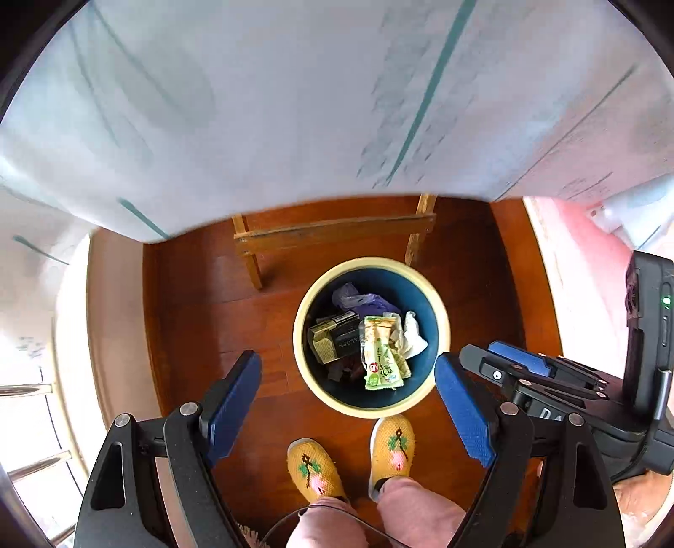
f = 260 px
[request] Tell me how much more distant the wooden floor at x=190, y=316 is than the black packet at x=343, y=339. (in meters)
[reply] 0.106m.
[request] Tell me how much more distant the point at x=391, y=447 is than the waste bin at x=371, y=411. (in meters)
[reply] 0.184m.
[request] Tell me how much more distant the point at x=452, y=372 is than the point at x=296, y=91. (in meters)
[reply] 0.039m.
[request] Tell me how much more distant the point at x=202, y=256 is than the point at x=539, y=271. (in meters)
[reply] 0.140m.
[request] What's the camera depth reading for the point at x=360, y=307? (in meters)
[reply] 0.482m.
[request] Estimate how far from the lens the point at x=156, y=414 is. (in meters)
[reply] 0.421m.
